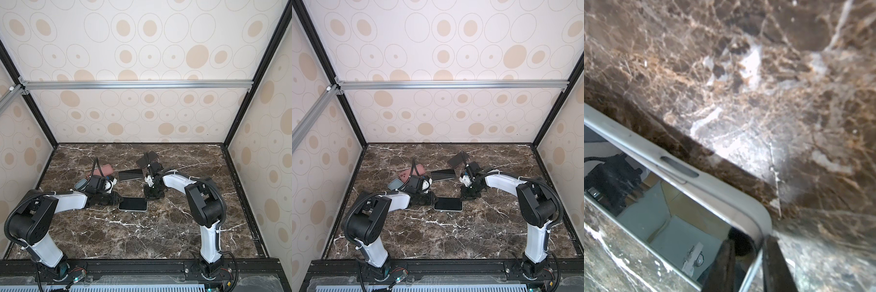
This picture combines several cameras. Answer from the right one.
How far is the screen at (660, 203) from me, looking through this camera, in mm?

It's roughly 130 mm from the lens.

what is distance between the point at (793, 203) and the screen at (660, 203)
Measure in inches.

They're about 3.0 in apart.

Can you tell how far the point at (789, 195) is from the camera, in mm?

Estimated at 94 mm.

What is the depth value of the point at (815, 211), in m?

The camera is 0.090 m from the point at (815, 211).

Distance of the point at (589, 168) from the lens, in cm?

It's 16.0 cm away.

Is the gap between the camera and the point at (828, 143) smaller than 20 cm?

yes

